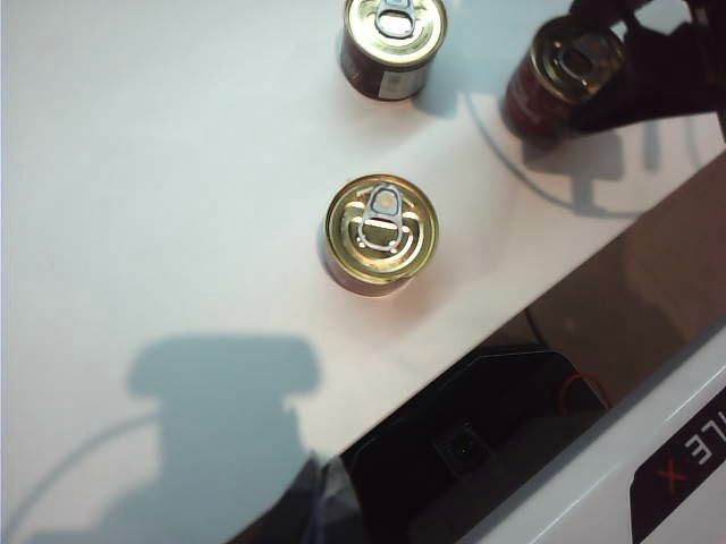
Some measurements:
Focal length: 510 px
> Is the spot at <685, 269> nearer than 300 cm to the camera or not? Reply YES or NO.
YES
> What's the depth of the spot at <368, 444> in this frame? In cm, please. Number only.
87.9
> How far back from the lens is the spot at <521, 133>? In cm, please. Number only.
30.3
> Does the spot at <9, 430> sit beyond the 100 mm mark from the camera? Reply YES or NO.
YES
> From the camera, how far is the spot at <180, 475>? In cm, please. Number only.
24.0
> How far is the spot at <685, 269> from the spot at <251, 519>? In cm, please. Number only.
126.6
